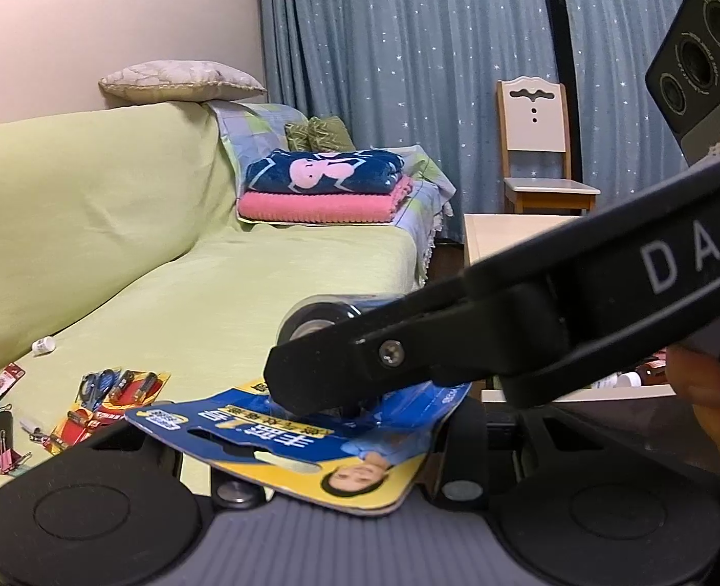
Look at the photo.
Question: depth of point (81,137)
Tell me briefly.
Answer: The distance between the lens and point (81,137) is 24.6 inches.

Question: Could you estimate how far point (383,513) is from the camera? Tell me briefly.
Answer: The distance between the lens and point (383,513) is 2.1 inches.

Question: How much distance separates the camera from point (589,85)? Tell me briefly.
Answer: From where the picture was taken, point (589,85) is about 57.1 inches away.

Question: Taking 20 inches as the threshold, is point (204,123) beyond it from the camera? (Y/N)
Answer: Y

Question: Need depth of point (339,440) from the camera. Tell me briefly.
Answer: The z-distance from the camera to point (339,440) is 3.1 inches.

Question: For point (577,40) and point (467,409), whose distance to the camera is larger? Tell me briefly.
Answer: When point (577,40) and point (467,409) are compared by camera distance, the farther is point (577,40).

